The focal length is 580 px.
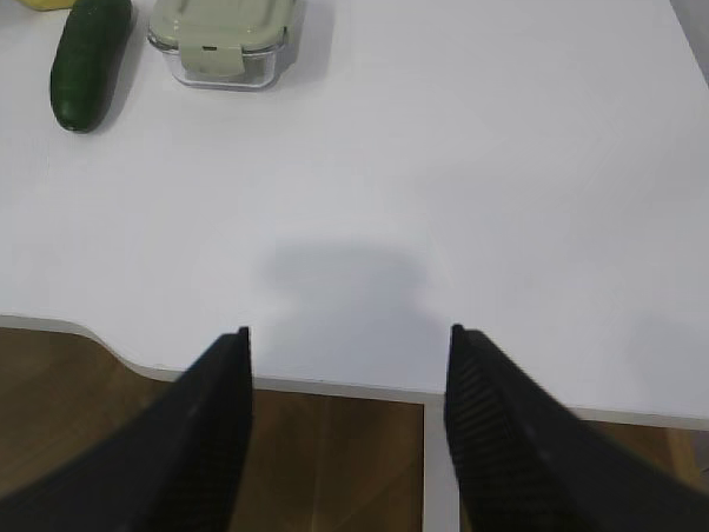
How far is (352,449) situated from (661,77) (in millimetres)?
847

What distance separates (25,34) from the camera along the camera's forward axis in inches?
19.39

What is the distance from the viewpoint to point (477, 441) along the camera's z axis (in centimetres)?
10.2

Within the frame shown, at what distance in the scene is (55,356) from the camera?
1214mm

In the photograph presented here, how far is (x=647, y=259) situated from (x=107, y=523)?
397 millimetres

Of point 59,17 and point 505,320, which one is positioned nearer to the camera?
point 505,320

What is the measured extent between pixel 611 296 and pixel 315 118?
25.1 centimetres

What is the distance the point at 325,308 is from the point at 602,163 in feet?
0.795

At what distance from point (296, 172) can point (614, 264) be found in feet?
0.747

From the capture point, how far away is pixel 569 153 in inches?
17.35

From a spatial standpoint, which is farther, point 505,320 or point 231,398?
point 505,320

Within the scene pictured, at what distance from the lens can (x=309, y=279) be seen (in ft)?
1.218

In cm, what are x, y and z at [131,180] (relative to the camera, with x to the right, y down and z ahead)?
(-15.9, -6.1, 41.1)

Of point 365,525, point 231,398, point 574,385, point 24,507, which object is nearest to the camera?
point 24,507

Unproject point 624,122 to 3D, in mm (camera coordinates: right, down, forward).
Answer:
(216, -114, 462)

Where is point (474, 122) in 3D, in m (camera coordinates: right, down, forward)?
(0.095, -0.114, 0.456)

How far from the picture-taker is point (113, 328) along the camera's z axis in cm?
34.7

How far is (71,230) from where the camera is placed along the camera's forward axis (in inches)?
15.18

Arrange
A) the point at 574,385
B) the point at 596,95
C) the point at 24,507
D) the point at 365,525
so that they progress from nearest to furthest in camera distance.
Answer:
the point at 24,507
the point at 574,385
the point at 596,95
the point at 365,525

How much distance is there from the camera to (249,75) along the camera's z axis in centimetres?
44.7

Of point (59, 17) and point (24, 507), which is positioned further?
point (59, 17)

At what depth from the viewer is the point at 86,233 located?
0.384 m
